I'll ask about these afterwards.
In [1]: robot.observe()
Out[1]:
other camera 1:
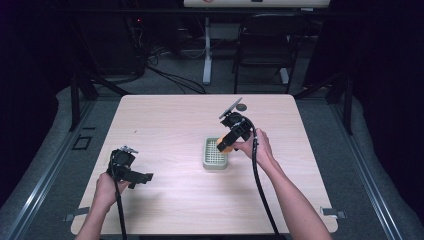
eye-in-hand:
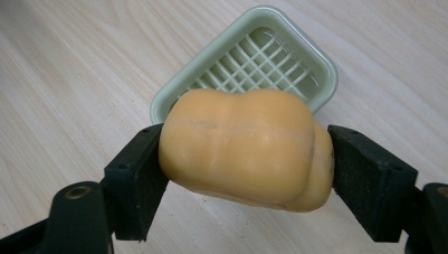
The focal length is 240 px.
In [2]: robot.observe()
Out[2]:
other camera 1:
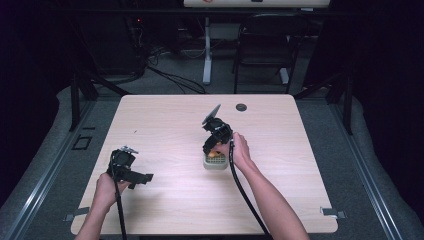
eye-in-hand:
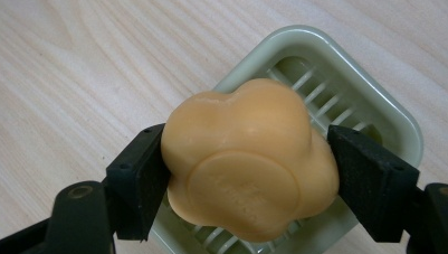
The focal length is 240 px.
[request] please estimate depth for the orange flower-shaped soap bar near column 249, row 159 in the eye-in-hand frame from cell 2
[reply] 6.9 cm
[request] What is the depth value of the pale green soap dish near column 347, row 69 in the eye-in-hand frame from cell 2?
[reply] 10.3 cm
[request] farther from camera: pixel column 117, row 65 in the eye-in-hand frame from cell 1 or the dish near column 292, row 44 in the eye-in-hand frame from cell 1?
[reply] Pixel column 117, row 65 in the eye-in-hand frame from cell 1
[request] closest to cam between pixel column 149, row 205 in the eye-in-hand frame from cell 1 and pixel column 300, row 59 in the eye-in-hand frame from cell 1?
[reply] Pixel column 149, row 205 in the eye-in-hand frame from cell 1
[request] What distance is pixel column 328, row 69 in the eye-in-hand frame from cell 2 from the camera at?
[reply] 10.9 cm
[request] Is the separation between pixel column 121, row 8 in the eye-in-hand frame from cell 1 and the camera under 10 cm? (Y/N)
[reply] N
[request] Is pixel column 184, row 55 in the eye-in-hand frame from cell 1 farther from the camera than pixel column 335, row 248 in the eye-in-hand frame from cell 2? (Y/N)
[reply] Y
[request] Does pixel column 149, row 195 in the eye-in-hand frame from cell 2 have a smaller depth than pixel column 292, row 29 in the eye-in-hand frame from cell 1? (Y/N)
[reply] Y
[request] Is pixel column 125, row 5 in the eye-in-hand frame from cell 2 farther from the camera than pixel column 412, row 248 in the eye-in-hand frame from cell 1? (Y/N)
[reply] Y
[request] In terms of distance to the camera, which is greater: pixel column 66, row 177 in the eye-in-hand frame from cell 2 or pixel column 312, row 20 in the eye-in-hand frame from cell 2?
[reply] Pixel column 66, row 177 in the eye-in-hand frame from cell 2
